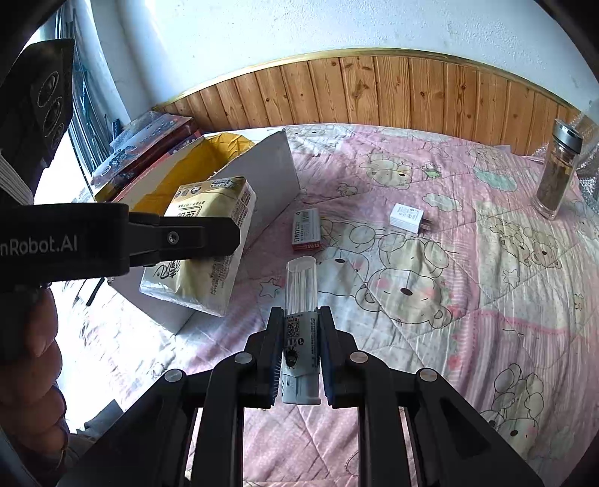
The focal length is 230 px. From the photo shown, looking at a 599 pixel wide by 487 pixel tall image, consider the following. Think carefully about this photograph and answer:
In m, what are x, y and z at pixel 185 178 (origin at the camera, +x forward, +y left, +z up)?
(0.422, 0.236, 0.157)

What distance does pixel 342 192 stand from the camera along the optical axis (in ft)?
1.213

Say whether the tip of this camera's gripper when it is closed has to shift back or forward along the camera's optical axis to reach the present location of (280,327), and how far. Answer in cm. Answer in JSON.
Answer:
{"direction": "back", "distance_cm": 2.9}

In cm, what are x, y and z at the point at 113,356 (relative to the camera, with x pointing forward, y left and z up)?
(23.8, 28.0, -15.5)

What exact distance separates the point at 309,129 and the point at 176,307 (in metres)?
0.577

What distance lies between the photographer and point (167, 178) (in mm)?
390

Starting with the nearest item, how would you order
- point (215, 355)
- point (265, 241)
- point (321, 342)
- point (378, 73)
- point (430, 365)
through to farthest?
point (321, 342) < point (430, 365) < point (215, 355) < point (265, 241) < point (378, 73)

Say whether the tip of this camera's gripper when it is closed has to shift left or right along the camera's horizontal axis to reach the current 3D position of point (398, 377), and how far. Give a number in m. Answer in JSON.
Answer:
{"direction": "right", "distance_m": 0.035}

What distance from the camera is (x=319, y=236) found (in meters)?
0.297

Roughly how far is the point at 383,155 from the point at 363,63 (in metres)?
0.283

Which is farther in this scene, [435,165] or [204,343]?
[435,165]

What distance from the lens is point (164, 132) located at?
2.141ft

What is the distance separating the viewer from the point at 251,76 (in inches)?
22.16

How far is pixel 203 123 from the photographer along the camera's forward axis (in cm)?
77.4

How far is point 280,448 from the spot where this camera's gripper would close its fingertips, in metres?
0.142

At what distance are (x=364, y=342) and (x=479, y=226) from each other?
249 millimetres

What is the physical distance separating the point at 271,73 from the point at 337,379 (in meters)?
0.756

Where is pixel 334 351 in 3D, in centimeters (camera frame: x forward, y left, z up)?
(8.2, -1.4, -3.7)

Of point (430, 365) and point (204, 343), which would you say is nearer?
point (430, 365)

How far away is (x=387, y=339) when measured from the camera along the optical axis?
0.674 feet

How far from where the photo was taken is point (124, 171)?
0.573 m

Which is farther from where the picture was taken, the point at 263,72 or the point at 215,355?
the point at 263,72

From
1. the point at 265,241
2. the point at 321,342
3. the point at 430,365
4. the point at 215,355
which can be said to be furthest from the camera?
the point at 265,241

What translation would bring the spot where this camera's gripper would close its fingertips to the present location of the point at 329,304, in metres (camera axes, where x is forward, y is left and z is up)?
(0.115, -0.032, -0.018)

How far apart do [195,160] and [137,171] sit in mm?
388

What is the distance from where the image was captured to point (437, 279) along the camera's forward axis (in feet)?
0.765
